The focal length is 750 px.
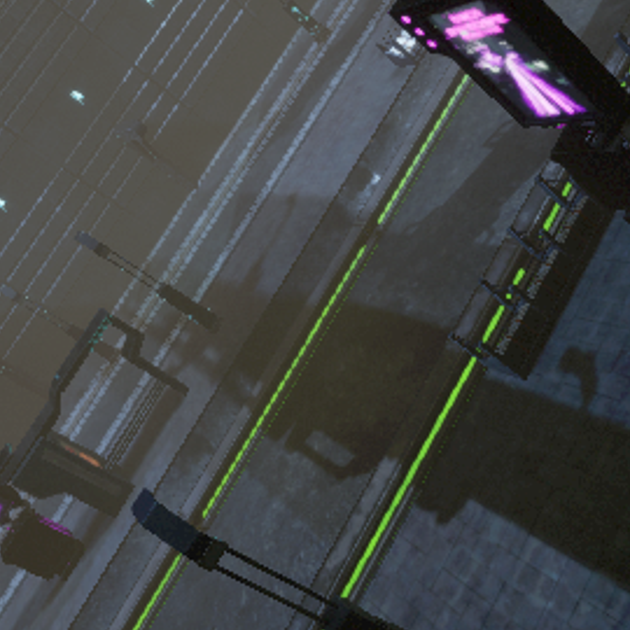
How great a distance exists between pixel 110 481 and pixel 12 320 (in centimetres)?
1367

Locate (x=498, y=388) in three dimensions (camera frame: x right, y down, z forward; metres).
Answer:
(3.40, 1.26, 14.69)

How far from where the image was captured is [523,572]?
40.7ft

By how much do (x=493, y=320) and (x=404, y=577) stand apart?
5.87 metres

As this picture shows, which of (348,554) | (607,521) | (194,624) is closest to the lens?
(607,521)

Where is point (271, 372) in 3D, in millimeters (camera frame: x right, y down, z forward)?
(-1334, 1513, 22143)

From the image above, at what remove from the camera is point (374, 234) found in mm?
22958

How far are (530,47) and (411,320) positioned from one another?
9.58 m

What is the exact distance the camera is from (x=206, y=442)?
23249 mm

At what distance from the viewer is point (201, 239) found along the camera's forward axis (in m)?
31.9

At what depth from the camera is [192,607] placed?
20425 mm

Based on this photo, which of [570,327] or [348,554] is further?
[348,554]

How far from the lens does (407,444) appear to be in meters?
16.3

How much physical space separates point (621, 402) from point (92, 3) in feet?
99.7

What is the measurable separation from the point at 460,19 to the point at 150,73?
27.0 metres

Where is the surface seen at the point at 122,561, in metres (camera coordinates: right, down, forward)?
(-5.77, 7.08, 22.81)

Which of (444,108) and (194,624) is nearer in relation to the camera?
(194,624)

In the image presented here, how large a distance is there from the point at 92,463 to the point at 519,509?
1518 cm

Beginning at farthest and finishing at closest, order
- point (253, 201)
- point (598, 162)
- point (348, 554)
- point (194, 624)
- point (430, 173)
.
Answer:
point (253, 201)
point (430, 173)
point (194, 624)
point (348, 554)
point (598, 162)

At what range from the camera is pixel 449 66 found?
78.1ft

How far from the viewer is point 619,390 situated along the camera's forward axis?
12712mm

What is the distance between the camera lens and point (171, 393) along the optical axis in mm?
25765
